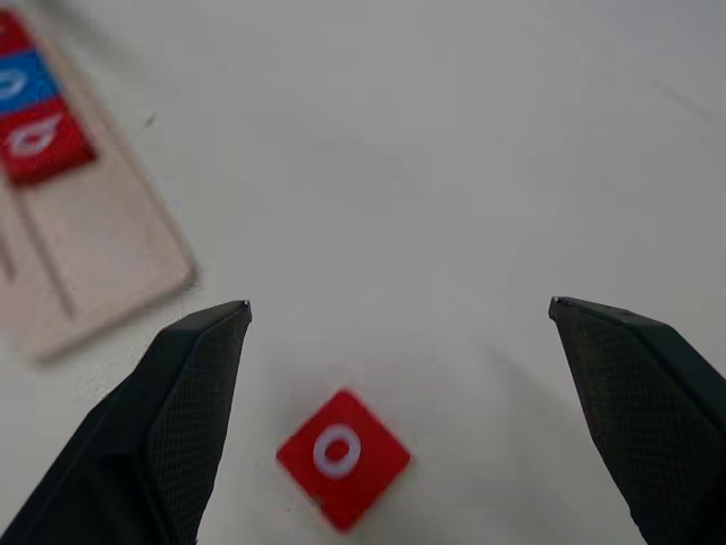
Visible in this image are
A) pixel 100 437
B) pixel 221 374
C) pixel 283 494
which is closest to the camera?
pixel 100 437

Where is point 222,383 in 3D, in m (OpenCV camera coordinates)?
(-0.026, 0.021, 0.086)

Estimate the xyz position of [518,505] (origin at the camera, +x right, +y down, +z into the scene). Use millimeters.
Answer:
(52, 75, 143)

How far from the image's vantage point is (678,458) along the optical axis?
0.06 m

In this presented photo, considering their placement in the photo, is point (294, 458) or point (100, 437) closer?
point (100, 437)

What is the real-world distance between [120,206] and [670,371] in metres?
0.19

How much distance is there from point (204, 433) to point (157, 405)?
0.02 metres

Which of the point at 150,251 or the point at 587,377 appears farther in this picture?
the point at 150,251

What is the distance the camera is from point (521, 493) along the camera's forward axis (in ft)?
0.48

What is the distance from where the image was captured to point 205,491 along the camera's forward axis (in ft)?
0.25

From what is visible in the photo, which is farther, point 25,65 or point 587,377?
point 25,65

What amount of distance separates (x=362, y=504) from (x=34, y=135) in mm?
196

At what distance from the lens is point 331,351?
16.5cm

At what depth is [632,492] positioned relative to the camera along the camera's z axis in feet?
0.24

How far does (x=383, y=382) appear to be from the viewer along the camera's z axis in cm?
16.2

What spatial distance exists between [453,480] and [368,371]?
46 mm

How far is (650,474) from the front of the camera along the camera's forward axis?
0.07 meters

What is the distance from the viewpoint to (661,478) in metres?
0.07

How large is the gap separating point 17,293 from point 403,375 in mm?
146

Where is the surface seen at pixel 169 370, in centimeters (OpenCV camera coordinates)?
(-2.8, 1.5, 6.8)

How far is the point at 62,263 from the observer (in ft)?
0.56

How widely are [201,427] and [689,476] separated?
0.07m

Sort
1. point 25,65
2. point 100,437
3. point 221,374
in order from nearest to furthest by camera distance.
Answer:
point 100,437 → point 221,374 → point 25,65
